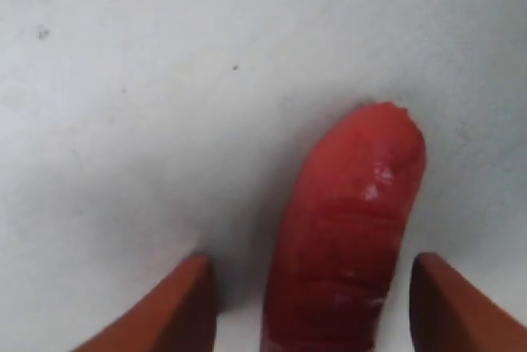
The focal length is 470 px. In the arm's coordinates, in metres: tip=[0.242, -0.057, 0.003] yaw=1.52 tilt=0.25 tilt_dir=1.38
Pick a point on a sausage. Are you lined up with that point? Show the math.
Sausage: at (356, 190)
Spot straight below the gripper: (313, 291)
Offset right in the image ≈ 0.005 m
Offset up in the image ≈ 0.034 m
Image right, in the arm's axes = (cos(yaw), sin(yaw)) = (cos(1.52), sin(1.52)) = (0.051, 0.999)
Image up, in the arm's axes = (-sin(yaw), cos(yaw)) = (-0.999, 0.051)
Move = offset right × image right + offset up × image up = 0.005 × (0.051, 0.999) + 0.034 × (-0.999, 0.051) = (-0.034, 0.007) m
Target = tip + move = (0.242, -0.057) + (-0.034, 0.007) = (0.208, -0.050) m
Distance to move = √((-0.034)² + 0.007²) = 0.035 m
Lined up (within 0.02 m)? 0.035 ≥ 0.02, so no
